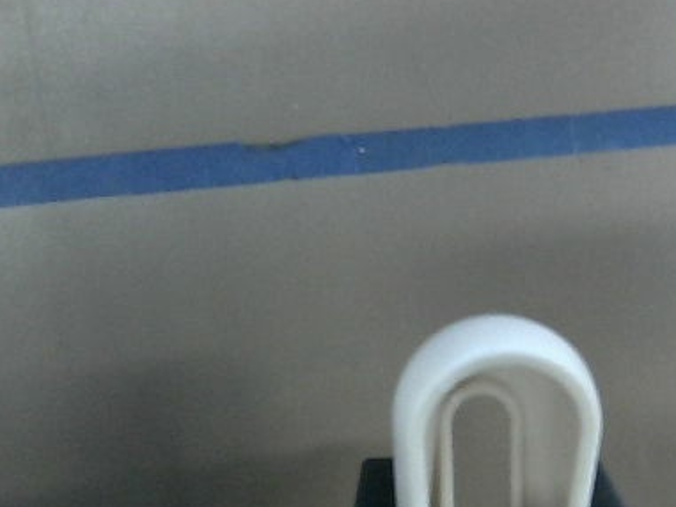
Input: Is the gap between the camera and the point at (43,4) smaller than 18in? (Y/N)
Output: Y
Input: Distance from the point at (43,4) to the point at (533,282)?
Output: 5.2in
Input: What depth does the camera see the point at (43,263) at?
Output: 8.0in
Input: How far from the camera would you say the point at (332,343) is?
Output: 8.0in
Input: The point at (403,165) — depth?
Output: 7.9in
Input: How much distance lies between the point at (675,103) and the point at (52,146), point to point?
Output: 5.9in
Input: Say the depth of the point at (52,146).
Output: 8.0in
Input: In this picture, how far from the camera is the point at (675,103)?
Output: 7.9in
